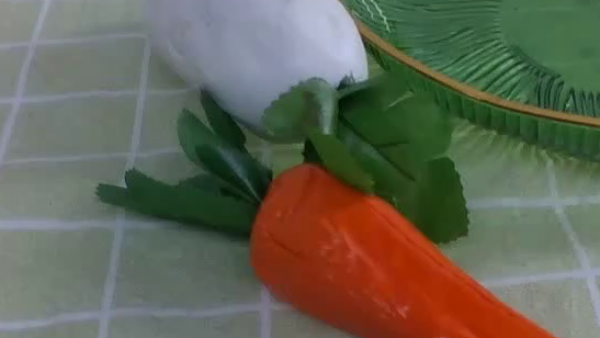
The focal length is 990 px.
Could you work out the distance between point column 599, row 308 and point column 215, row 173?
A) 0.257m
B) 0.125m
B) 0.125m
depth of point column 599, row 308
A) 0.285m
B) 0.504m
A) 0.285m
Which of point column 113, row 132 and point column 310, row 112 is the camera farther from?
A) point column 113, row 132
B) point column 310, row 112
A) point column 113, row 132
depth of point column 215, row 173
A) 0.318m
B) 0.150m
A) 0.318m
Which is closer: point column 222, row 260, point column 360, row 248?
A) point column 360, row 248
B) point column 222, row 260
A) point column 360, row 248
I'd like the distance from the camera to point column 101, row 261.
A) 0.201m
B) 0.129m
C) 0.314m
C) 0.314m
